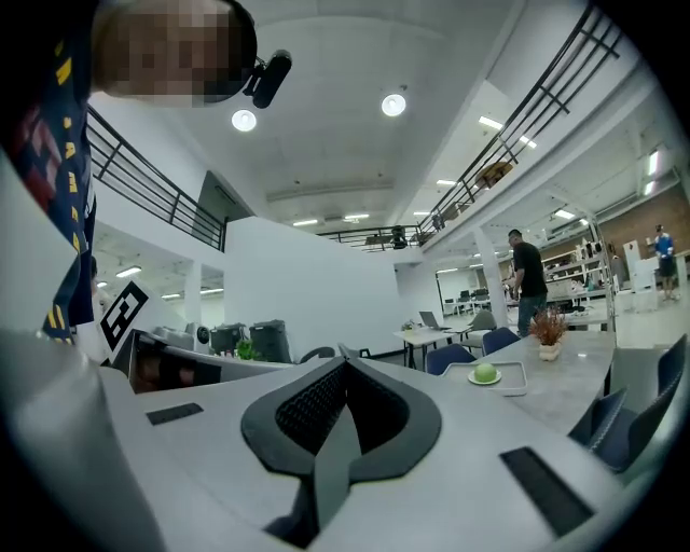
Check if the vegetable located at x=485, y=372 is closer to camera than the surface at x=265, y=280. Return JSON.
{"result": true}
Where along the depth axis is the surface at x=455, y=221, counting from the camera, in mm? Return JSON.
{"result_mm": 3409}
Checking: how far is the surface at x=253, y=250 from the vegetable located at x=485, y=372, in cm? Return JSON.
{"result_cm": 401.6}
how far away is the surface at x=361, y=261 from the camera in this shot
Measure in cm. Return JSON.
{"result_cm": 346.8}
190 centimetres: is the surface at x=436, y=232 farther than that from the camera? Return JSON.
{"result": true}
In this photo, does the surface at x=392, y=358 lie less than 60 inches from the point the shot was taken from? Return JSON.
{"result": false}
